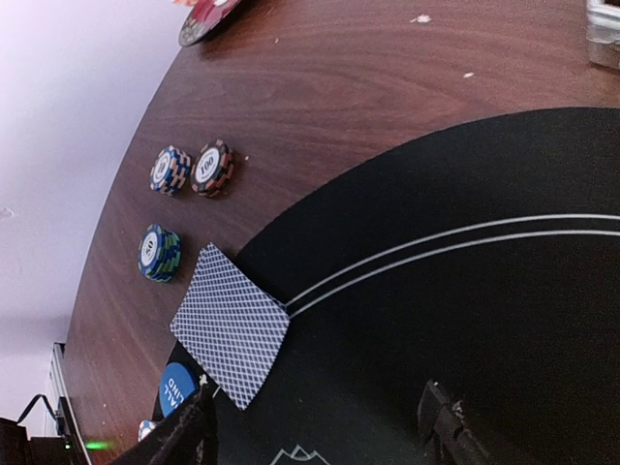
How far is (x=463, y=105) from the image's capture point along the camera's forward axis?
0.432ft

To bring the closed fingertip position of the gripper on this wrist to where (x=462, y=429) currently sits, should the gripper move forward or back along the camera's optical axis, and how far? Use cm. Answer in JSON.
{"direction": "back", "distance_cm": 2.9}

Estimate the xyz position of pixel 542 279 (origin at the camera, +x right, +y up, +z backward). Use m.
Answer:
(0.079, -0.017, -0.095)

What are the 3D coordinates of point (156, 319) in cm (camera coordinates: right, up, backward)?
(-12.4, -7.0, -23.1)

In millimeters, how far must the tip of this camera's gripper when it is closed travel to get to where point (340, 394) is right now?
40

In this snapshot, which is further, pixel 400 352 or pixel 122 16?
pixel 122 16

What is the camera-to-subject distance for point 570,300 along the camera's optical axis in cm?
8.7

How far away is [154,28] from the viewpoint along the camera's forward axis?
15.00 inches

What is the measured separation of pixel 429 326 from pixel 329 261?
0.055m

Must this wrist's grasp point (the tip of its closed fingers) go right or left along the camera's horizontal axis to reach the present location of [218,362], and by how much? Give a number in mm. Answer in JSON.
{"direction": "left", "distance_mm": 56}

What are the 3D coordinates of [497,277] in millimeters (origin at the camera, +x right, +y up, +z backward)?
(66, -17, -105)

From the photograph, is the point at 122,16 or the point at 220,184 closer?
the point at 220,184

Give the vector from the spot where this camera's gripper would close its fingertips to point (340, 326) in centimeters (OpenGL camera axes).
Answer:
(0.9, 1.3, -4.5)

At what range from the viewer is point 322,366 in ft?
0.449

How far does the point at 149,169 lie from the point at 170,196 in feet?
0.248

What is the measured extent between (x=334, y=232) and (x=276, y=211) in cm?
4.4

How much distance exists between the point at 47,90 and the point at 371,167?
17.55 inches

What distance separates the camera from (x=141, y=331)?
241 millimetres

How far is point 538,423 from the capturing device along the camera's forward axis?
3.19 inches

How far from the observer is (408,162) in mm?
139

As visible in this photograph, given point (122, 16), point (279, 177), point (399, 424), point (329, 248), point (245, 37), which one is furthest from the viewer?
point (122, 16)

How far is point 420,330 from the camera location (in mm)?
117

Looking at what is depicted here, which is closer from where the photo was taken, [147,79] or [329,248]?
[329,248]

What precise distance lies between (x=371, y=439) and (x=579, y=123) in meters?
0.153

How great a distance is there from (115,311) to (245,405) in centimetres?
21.1

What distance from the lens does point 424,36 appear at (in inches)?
6.05

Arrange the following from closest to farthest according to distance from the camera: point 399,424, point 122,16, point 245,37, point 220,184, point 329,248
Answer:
point 399,424, point 329,248, point 220,184, point 245,37, point 122,16
